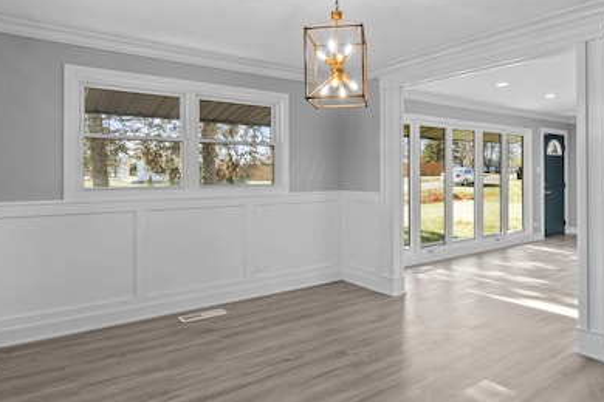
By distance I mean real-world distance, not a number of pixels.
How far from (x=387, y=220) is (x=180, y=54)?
2763mm

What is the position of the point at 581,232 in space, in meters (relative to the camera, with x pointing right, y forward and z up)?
(2.10, 3.23, -0.24)

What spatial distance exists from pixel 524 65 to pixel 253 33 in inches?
121

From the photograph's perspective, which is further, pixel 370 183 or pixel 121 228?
pixel 370 183

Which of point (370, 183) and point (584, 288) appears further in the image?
point (370, 183)

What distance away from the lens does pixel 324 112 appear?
558 cm

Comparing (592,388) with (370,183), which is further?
(370,183)

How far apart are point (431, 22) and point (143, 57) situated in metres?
2.67

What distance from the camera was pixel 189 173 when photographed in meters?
4.72

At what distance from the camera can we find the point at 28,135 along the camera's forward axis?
3949mm

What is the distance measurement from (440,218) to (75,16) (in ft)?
18.4

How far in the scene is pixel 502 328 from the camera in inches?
152

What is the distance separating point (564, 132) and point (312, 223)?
6.84m

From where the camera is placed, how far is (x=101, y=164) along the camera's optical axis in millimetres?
4349

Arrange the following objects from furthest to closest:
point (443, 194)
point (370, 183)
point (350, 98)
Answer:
point (443, 194)
point (370, 183)
point (350, 98)

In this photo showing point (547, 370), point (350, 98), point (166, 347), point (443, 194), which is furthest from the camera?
point (443, 194)

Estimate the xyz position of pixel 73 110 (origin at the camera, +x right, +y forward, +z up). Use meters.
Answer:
(-1.94, 4.11, 0.79)

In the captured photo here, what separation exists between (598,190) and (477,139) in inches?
188

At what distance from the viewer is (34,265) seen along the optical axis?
4021mm

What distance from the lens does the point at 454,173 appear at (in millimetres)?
7368

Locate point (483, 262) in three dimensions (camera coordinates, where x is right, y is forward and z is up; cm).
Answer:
(278, 672, -93)

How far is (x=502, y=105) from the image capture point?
7.66 m

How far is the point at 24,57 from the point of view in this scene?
3.88m
